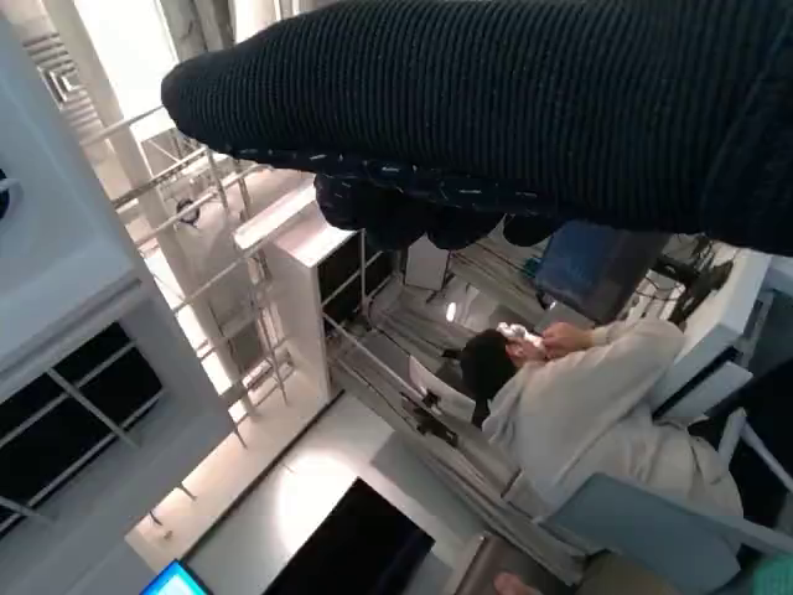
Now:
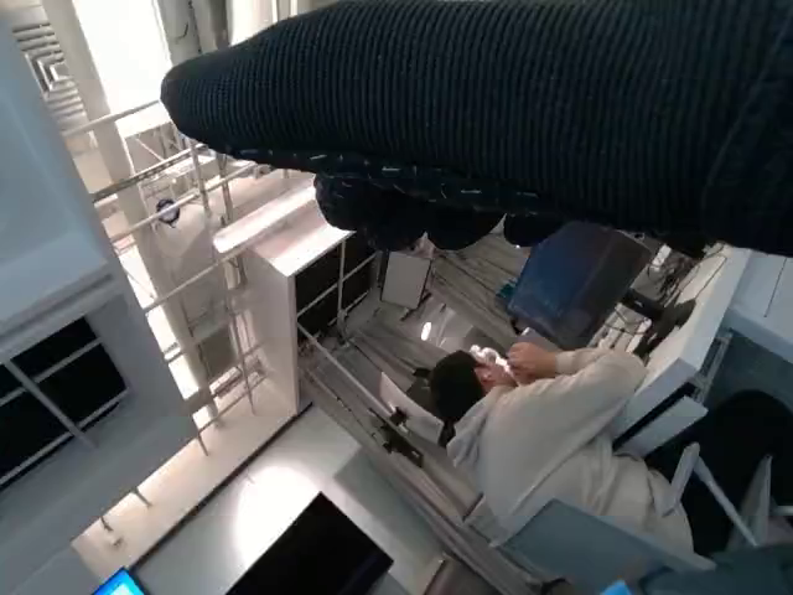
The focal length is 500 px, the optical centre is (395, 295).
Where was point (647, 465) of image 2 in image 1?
[690, 432]
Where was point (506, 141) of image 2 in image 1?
on the gripper
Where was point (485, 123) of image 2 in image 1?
on the gripper
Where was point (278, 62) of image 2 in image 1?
on the gripper
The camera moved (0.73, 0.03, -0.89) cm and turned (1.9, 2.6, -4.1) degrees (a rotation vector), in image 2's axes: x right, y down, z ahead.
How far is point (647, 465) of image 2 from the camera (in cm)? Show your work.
In image 1: (690, 432)
Lens distortion: small
Without the rotation = (690, 432) rotated by (-1.9, -2.6, 4.1) degrees = (652, 466)
Shift in x = 652 - 647 = 5 px, too small to triangulate
Depth ≈ 113.5 cm
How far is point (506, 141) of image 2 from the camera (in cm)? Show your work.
In image 1: it moves with the camera, so can't triangulate
Depth ≈ 6.2 cm
